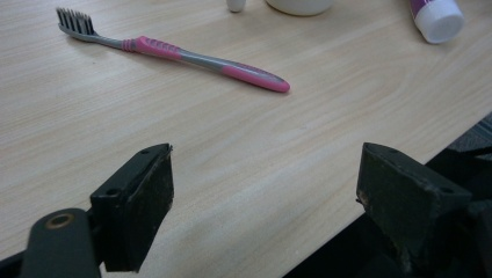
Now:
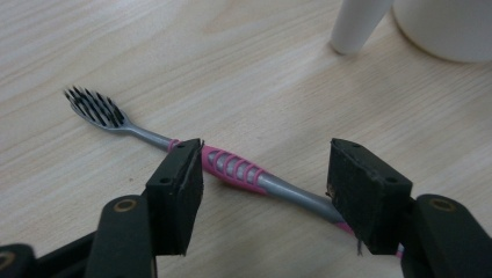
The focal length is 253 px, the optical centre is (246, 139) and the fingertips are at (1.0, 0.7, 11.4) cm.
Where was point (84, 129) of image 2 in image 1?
[64, 41]
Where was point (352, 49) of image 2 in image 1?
[238, 5]
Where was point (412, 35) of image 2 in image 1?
[275, 4]
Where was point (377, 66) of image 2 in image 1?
[254, 17]
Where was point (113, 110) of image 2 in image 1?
[87, 21]
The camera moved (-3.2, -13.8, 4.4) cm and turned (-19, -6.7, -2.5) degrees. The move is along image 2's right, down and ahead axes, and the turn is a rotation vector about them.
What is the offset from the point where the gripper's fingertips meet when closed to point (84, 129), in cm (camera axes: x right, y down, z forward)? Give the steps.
Match in image 1: (64, 41)
Lens distortion: small
Without the rotation = (64, 41) rotated by (19, 6.7, 2.5) degrees = (80, -69)
Shift in y = -69 - 129 = -198 px
Pixels from centre = -69 - 139 = -208 px
Depth = (focal length * move down - pixels from centre * move ahead) / shift = (253 * (-13.8) - (-208) * 4.4) / (-198) = (-3491.4 - (-915.2)) / (-198) = -2576.2 / (-198) = 13.0 cm
Right of the camera = (x - centre x) * depth / focal length = (84 - 246) * 13.0 / 253 = -8.3 cm
Down from the camera = (y - centre y) * depth / focal length = (129 - 139) * 13.0 / 253 = -0.5 cm
Offset = (right, down, depth) - fingertips = (-8.3, -0.5, 13.0) - (1.0, 0.7, 11.4) = (-9.3, -1.2, 1.6) cm
Would closing now pinch that exact spot? no
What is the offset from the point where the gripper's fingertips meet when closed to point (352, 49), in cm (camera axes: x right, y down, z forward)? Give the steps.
Match in image 1: (238, 5)
Lens distortion: small
Without the rotation = (238, 5) rotated by (19, 6.7, 2.5) degrees = (280, -132)
Shift in y = -132 - 49 = -181 px
Pixels from centre = -132 - 139 = -271 px
Depth = (focal length * move down - pixels from centre * move ahead) / shift = (253 * (-13.8) - (-271) * 4.4) / (-181) = (-3491.4 - (-1192.4)) / (-181) = -2299 / (-181) = 12.7 cm
Right of the camera = (x - centre x) * depth / focal length = (352 - 246) * 12.7 / 253 = 5.3 cm
Down from the camera = (y - centre y) * depth / focal length = (49 - 139) * 12.7 / 253 = -4.5 cm
Offset = (right, down, depth) - fingertips = (5.3, -4.5, 12.7) - (1.0, 0.7, 11.4) = (4.3, -5.2, 1.3) cm
Would closing now pinch that exact spot? no
